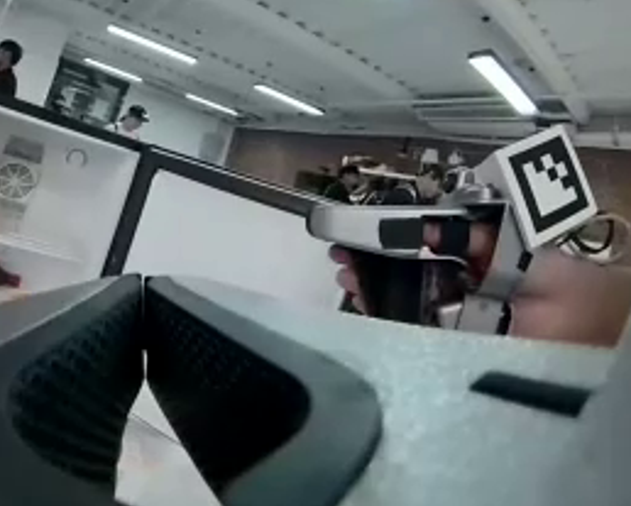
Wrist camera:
Of the spot at pixel (429, 30) and the spot at pixel (328, 94), which is a longer way from the camera?
the spot at pixel (328, 94)
What is the Euclidean distance between the spot at pixel (394, 89) and the spot at pixel (89, 96)? Say it as you would aloud.
three hundred ninety-nine centimetres
Does the spot at pixel (89, 96) sit beyond the 700 centimetres mark from the camera?
no
Find the depth of the spot at pixel (412, 306). Say it as you would aloud.
thirty-three centimetres
Say the depth of the spot at pixel (394, 89). Say it as you would aloud.
four hundred fifty-eight centimetres
Which is at less depth: the spot at pixel (223, 25) or the spot at pixel (382, 157)?
the spot at pixel (223, 25)
Straight-line distance, the spot at pixel (382, 157) to the spot at pixel (412, 306)? Say it as you would aloud.
five hundred twenty-nine centimetres
